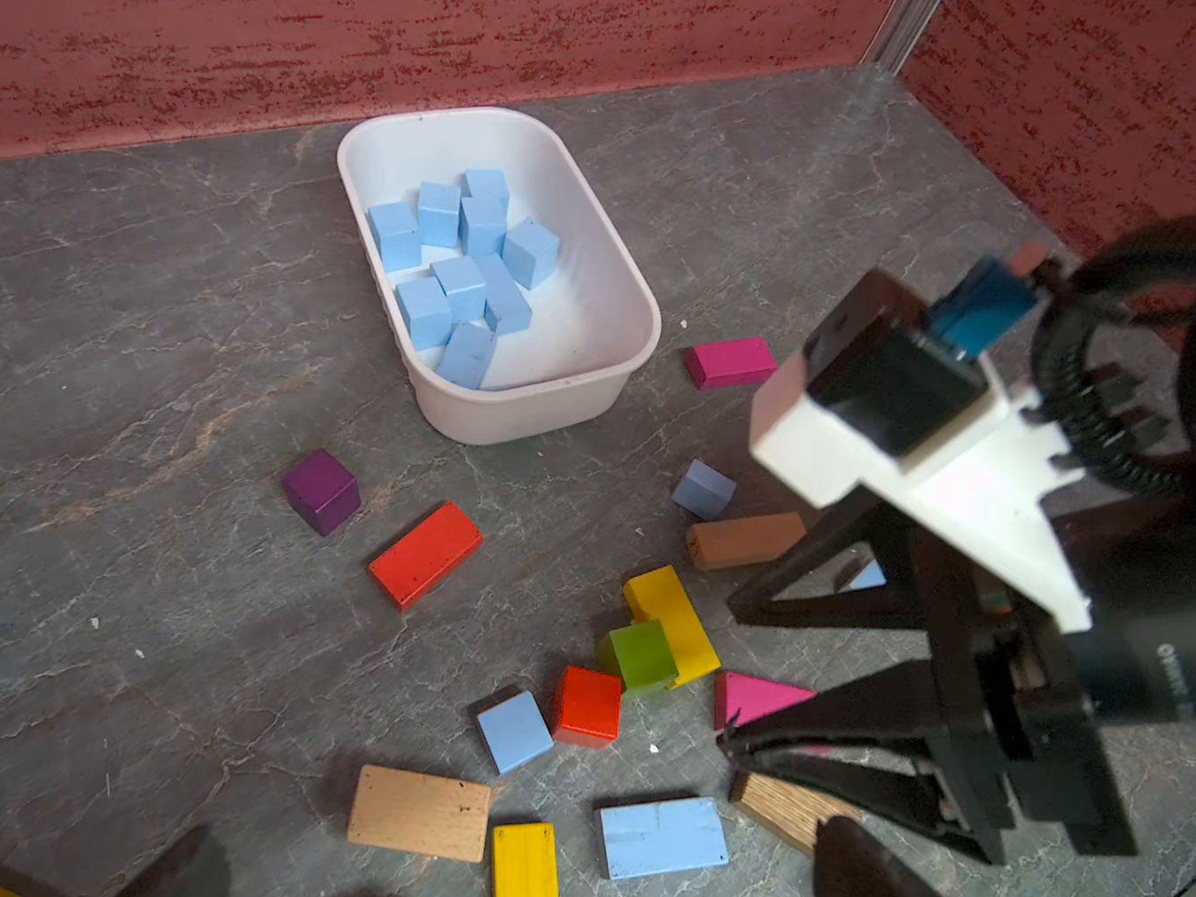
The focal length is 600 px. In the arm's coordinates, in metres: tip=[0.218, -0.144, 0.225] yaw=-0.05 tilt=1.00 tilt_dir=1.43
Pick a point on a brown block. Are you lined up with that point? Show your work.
Brown block: pixel (418, 814)
Going straight down, the gripper lands at: (456, 869)
Offset right in the picture ≈ -0.019 m
Offset up in the picture ≈ 0.020 m
Picture right, in the arm's axes = (cos(yaw), sin(yaw)) = (cos(-0.05), sin(-0.05)) = (0.999, -0.050)
Picture up, in the arm's axes = (-sin(yaw), cos(yaw)) = (0.050, 0.999)
Move = offset right * picture right + offset up * picture up = -0.019 * (0.999, -0.050) + 0.020 * (0.050, 0.999) = (-0.018, 0.021) m
New position = tip + move = (0.218, -0.144) + (-0.018, 0.021) = (0.200, -0.123) m
Distance to move = sqrt((-0.018)^2 + 0.021^2) = 0.028 m
Lined up (within 0.02 m)? 0.028 >= 0.02, so no
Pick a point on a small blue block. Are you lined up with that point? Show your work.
Small blue block: pixel (666, 836)
Going straight down, the gripper lands at: (456, 869)
Offset right in the picture ≈ 0.099 m
Offset up in the picture ≈ 0.013 m
Picture right, in the arm's axes = (cos(yaw), sin(yaw)) = (cos(-0.05), sin(-0.05)) = (0.999, -0.050)
Picture up, in the arm's axes = (-sin(yaw), cos(yaw)) = (0.050, 0.999)
Move = offset right * picture right + offset up * picture up = 0.099 * (0.999, -0.050) + 0.013 * (0.050, 0.999) = (0.100, 0.008) m
New position = tip + move = (0.218, -0.144) + (0.100, 0.008) = (0.318, -0.136) m
Distance to move = sqrt(0.100^2 + 0.008^2) = 0.100 m
Lined up (within 0.02 m)? 0.100 >= 0.02, so no
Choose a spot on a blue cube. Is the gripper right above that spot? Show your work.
Blue cube: pixel (389, 216)
Going straight down, the gripper lands at: (456, 869)
Offset right in the picture ≈ -0.069 m
Offset up in the picture ≈ 0.382 m
Picture right, in the arm's axes = (cos(yaw), sin(yaw)) = (cos(-0.05), sin(-0.05)) = (0.999, -0.050)
Picture up, in the arm's axes = (-sin(yaw), cos(yaw)) = (0.050, 0.999)
Move = offset right * picture right + offset up * picture up = -0.069 * (0.999, -0.050) + 0.382 * (0.050, 0.999) = (-0.050, 0.385) m
New position = tip + move = (0.218, -0.144) + (-0.050, 0.385) = (0.168, 0.241) m
Distance to move = sqrt((-0.050)^2 + 0.385^2) = 0.388 m
Lined up (within 0.02 m)? 0.388 >= 0.02, so no
